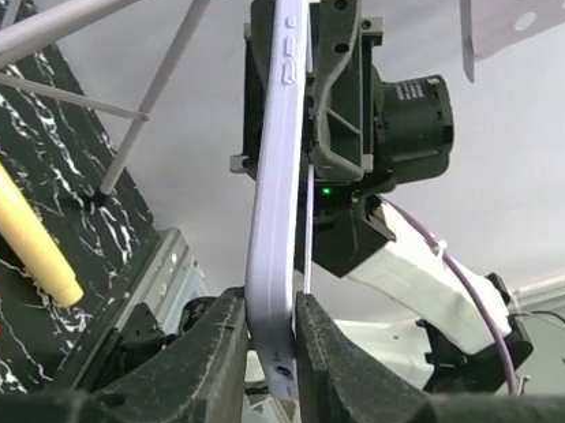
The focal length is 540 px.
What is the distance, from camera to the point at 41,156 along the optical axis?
0.565 metres

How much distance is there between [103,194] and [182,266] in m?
0.217

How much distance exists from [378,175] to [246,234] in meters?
0.454

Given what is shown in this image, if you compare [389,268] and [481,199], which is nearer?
[389,268]

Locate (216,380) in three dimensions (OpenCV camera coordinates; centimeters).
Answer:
(-1.0, 2.7, 8.4)

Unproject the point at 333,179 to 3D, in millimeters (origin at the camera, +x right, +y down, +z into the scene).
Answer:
(27, -16, 281)

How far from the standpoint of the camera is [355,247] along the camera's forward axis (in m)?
0.411

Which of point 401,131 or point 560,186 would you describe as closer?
point 401,131

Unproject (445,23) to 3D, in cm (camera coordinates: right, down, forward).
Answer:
(19.9, -22.8, 66.2)

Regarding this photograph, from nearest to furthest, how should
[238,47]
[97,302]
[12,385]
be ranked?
[12,385]
[97,302]
[238,47]

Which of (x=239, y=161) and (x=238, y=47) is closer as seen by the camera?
(x=239, y=161)

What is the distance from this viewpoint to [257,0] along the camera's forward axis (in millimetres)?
299

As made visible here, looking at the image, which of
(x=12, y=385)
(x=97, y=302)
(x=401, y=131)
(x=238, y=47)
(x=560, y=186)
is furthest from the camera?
(x=560, y=186)

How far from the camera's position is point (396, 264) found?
44.2cm

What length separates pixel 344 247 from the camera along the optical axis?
15.90 inches

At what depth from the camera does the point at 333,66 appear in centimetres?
25.9

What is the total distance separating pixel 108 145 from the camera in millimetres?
715

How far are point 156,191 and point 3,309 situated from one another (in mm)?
366

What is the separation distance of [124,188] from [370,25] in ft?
1.619

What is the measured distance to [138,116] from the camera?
530 millimetres

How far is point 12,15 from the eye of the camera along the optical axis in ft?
1.592

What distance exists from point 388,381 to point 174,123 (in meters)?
0.693

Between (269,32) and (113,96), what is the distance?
1.656 ft
